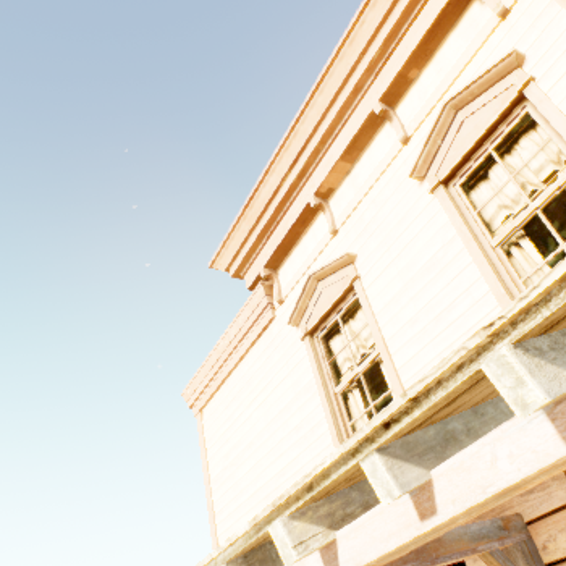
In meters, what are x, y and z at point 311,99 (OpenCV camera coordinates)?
(0.34, -2.16, 6.03)

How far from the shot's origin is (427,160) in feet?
16.1

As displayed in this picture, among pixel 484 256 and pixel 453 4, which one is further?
pixel 453 4

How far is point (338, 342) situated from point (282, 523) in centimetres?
400

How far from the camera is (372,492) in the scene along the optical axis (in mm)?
2651

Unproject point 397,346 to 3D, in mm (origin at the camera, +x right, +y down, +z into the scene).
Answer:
(1122, 618, 5033)

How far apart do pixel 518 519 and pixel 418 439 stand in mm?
2237

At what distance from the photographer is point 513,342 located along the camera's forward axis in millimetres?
1438

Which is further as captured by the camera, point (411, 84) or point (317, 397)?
point (317, 397)

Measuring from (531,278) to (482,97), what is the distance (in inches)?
65.2

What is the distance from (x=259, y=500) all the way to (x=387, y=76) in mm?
5451

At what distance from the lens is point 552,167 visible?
4.07m

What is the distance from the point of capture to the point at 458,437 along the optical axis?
216 cm

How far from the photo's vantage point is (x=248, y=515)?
280 inches

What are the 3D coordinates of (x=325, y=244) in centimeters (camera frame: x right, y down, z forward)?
(54, -47, 631)

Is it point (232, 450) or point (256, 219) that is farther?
point (232, 450)

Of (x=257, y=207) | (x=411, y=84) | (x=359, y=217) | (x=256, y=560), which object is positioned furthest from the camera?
(x=257, y=207)

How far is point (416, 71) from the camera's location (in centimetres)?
527

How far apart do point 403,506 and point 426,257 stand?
3134 mm

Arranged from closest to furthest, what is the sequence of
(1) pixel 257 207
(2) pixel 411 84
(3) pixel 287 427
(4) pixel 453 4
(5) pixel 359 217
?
(4) pixel 453 4
(2) pixel 411 84
(5) pixel 359 217
(3) pixel 287 427
(1) pixel 257 207

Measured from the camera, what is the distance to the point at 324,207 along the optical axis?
6.37 meters

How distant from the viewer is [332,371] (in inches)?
239

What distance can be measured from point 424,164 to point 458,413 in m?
3.23
